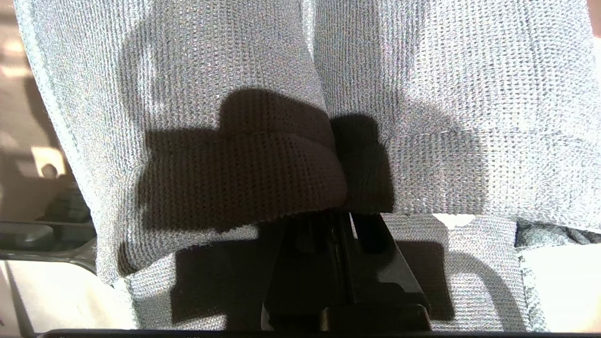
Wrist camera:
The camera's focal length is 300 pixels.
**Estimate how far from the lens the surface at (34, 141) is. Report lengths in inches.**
Around 19.8 inches.

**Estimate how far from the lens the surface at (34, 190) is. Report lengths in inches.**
Around 20.7 inches.

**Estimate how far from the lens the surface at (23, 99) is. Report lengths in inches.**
Around 19.1 inches.

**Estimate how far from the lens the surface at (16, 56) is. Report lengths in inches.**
Around 18.4 inches.

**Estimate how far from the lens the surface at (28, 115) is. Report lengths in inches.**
Around 19.4 inches.

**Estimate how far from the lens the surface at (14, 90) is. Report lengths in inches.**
Around 19.0 inches.

